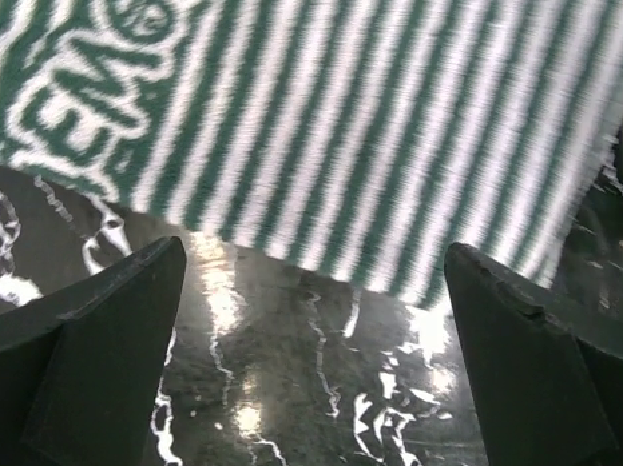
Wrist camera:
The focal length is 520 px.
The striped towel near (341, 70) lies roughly 128 millimeters from the fingertips.
